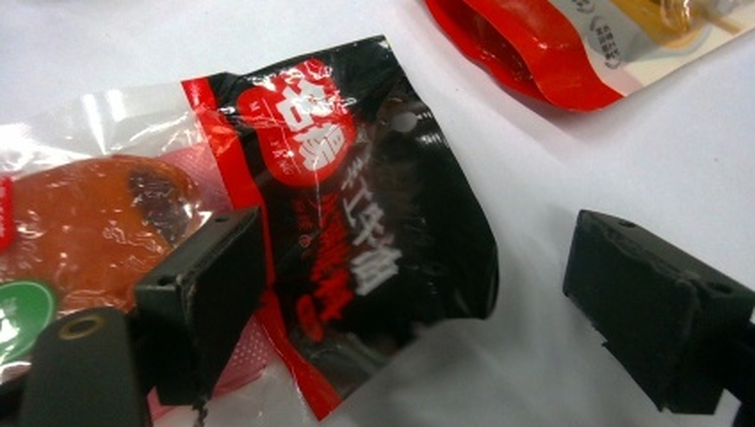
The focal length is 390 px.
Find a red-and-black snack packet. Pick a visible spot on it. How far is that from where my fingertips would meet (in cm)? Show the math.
Where the fingertips would meet: pixel (407, 235), depth ≈ 11.2 cm
Red-and-black snack packet: pixel (328, 143), depth ≈ 10.6 cm
Ahead = object depth - fingertip depth = 10.6 - 11.2 = -0.6 cm
Right of the fingertips ≈ -2.2 cm
Down from the fingertips ≈ -2.6 cm
Distance = sqrt(ahead^2 + right^2 + down^2) = sqrt((-0.6)^2 + (-2.2)^2 + (-2.6)^2) = 3.5 cm
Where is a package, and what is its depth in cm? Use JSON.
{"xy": [576, 52], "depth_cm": 11.6}
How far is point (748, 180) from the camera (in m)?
0.112
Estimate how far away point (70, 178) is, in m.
0.098
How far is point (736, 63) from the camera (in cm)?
13.1
